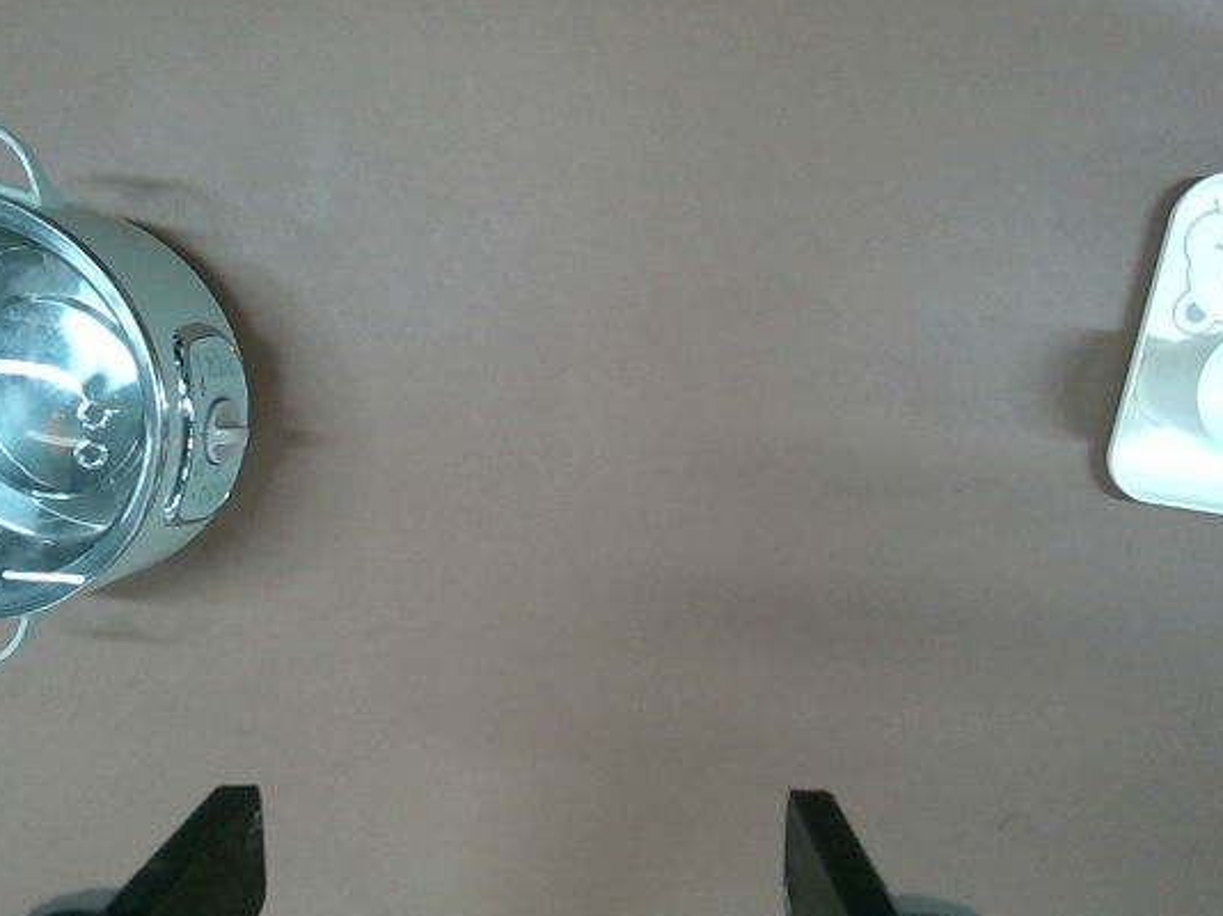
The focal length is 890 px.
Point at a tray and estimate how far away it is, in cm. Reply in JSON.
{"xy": [1212, 466], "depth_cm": 60.8}
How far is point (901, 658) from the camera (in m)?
0.644
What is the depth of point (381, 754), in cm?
66.2
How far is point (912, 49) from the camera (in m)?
0.572
